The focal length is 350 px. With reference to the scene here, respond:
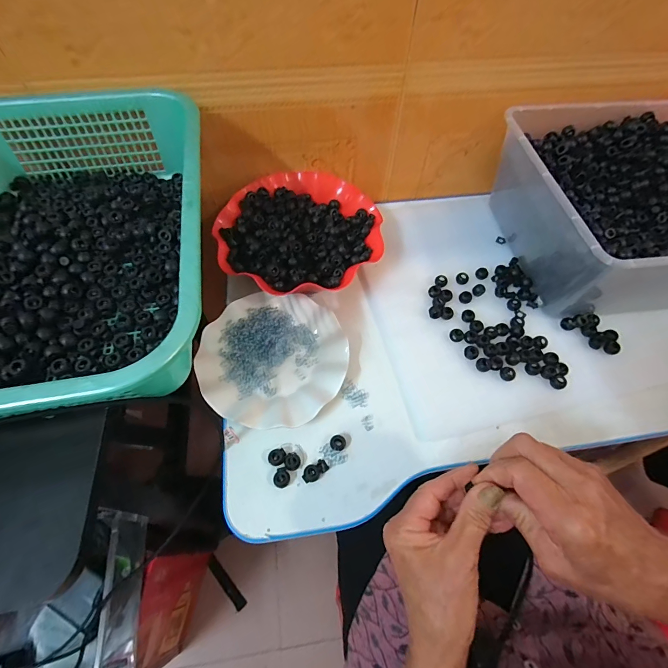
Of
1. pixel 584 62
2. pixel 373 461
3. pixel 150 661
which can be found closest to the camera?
pixel 373 461

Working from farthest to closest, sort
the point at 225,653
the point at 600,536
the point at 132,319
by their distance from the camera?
the point at 225,653 > the point at 132,319 > the point at 600,536

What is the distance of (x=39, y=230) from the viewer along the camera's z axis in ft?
1.28

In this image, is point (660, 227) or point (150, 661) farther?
point (150, 661)

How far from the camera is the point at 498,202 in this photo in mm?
571

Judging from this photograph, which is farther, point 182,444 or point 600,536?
point 182,444

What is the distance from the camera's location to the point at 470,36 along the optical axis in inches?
17.10

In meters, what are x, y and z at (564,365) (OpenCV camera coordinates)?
(0.289, 0.040, 0.443)

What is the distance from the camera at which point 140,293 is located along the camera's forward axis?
1.214 feet

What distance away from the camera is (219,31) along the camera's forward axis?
39.7 centimetres

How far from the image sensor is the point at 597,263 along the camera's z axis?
0.38 metres

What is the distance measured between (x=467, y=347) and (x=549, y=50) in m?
0.40

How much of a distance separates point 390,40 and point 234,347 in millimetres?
418

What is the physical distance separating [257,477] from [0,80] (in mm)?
534

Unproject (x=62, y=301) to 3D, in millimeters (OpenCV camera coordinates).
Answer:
(-274, -32, 356)

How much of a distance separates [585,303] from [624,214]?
0.523 ft

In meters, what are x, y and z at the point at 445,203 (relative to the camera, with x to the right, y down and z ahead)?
(0.197, -0.230, 0.623)

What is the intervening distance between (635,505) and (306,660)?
98.1 centimetres

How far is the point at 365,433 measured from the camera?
1.354ft

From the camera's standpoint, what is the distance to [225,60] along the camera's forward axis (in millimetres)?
421

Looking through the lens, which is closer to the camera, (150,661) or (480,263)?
(480,263)

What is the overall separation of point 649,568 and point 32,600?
0.40 meters

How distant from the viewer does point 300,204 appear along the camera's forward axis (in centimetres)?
53.6
